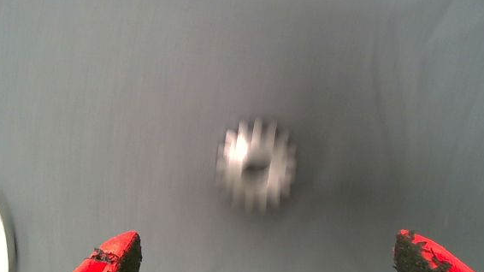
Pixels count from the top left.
What would you say the width of the small gear at (256, 158) is? Answer in centimeters. -> 5.0
What's the depth to the small gear at (256, 158)? Answer in centimeters. -> 21.0
